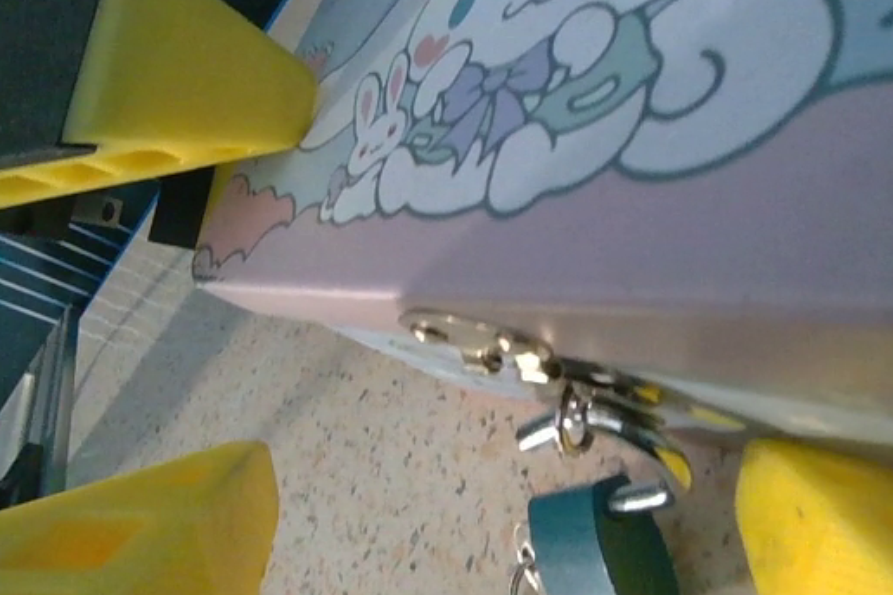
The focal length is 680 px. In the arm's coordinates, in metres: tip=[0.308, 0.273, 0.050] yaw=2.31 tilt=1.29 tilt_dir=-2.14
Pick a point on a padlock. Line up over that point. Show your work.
Padlock: pixel (606, 588)
Where the gripper would land: (601, 514)
Error right in the image ~ 0.000 m
Error up in the image ~ -0.011 m
Image right, in the arm's axes = (cos(yaw), sin(yaw)) = (cos(2.31), sin(2.31)) = (-0.674, 0.739)
Image up, in the arm's axes = (-sin(yaw), cos(yaw)) = (-0.739, -0.674)
Move = error right * image right + error up * image up = 0.000 * (-0.674, 0.739) + (-0.011) * (-0.739, -0.674) = (0.008, 0.007) m
Target = tip + move = (0.308, 0.273) + (0.008, 0.007) = (0.316, 0.280) m
Length of the move = sqrt(0.008**2 + 0.007**2) = 0.011 m
Lined up before moving (within 0.02 m)? 0.011 < 0.02, so yes
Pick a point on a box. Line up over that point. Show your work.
Box: pixel (770, 199)
Where the gripper would land: (601, 514)
Error right in the image ~ 0.053 m
Error up in the image ~ -0.003 m
Image right, in the arm's axes = (cos(yaw), sin(yaw)) = (cos(2.31), sin(2.31)) = (-0.674, 0.739)
Image up, in the arm's axes = (-sin(yaw), cos(yaw)) = (-0.739, -0.674)
Move = error right * image right + error up * image up = 0.053 * (-0.674, 0.739) + (-0.003) * (-0.739, -0.674) = (-0.034, 0.041) m
Target = tip + move = (0.308, 0.273) + (-0.034, 0.041) = (0.274, 0.314) m
Length of the move = sqrt((-0.034)**2 + 0.041**2) = 0.053 m
Lined up before moving (within 0.02 m)? 0.053 >= 0.02, so no
